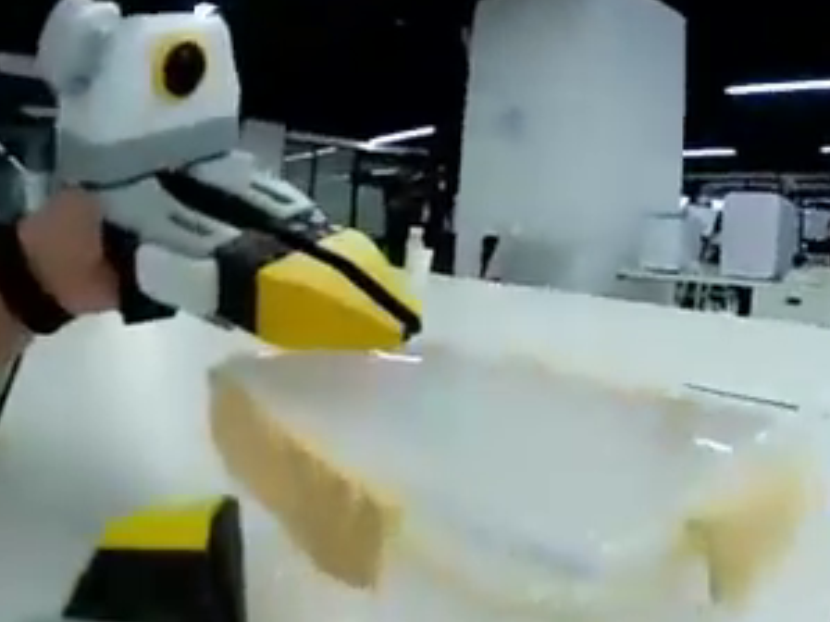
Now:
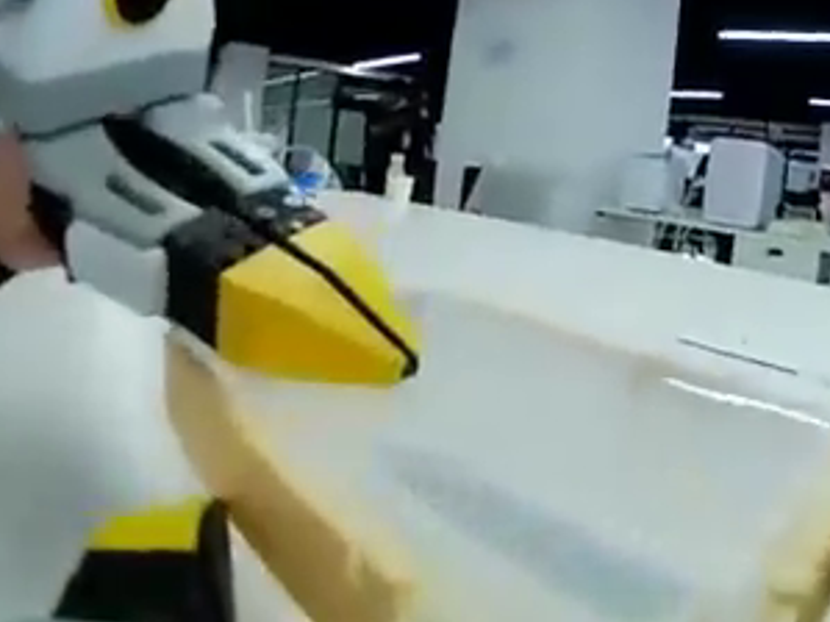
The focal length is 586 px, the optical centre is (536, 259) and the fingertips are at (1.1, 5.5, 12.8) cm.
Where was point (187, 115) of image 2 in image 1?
[226, 167]
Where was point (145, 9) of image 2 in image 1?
[185, 85]
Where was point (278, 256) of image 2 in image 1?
[305, 259]
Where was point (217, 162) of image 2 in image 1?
[255, 197]
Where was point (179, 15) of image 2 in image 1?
[211, 90]
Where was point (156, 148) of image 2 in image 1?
[202, 192]
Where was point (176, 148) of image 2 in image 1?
[219, 191]
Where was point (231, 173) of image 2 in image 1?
[267, 204]
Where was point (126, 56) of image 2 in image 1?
[173, 123]
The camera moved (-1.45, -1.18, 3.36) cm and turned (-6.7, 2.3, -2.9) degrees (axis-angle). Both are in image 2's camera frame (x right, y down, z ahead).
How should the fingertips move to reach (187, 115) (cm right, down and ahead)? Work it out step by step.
Same point in image 1: (226, 167)
Lens distortion: too large to triangulate
Estimated depth ~ 16.8 cm
Right of the camera ~ -11.8 cm
Down from the camera ~ -4.9 cm
Offset = (right, down, depth) - fingertips = (-11.8, -4.9, 16.8) - (1.1, 5.5, 12.8) = (-12.9, -10.4, 4.0) cm
Between the fingers? no
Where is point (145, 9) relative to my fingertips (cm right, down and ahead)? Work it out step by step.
Same point in image 1: (185, 85)
Lens distortion: too large to triangulate
Estimated depth ~ 13.3 cm
Right of the camera ~ -11.6 cm
Down from the camera ~ -7.4 cm
Offset = (right, down, depth) - fingertips = (-11.6, -7.4, 13.3) - (1.1, 5.5, 12.8) = (-12.7, -12.9, 0.5) cm
Between the fingers? no
